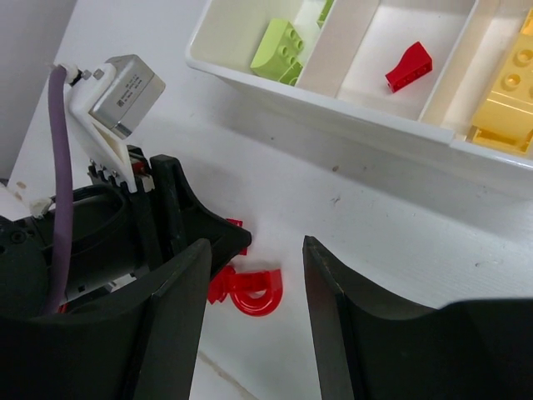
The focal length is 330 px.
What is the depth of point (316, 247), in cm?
12.7
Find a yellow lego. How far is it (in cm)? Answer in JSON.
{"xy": [502, 121], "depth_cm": 20.2}
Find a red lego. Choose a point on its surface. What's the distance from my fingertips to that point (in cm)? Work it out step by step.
Where the fingertips would meet: at (256, 245), depth ≈ 14.9 cm
Red lego: at (415, 64), depth ≈ 23.7 cm
Ahead = object depth - fingertip depth = 23.7 - 14.9 = 8.8 cm
Right of the fingertips ≈ 11.2 cm
Down from the fingertips ≈ -11.9 cm
Total distance = sqrt(ahead^2 + right^2 + down^2) = sqrt(8.8^2 + 11.2^2 + (-11.9)^2) = 18.6 cm
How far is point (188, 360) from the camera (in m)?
0.107
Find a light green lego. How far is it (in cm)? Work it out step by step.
Location: (275, 62)
Edges: (260, 42), (297, 59)
Span in the image = sqrt((297 - 260)^2 + (59 - 42)^2) = 41 px
Physical span ≈ 3.7 cm
Depth = focal length * physical span / span in the image = 330 * 3.7 / 41 = 29.8 cm
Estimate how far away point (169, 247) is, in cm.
21.2
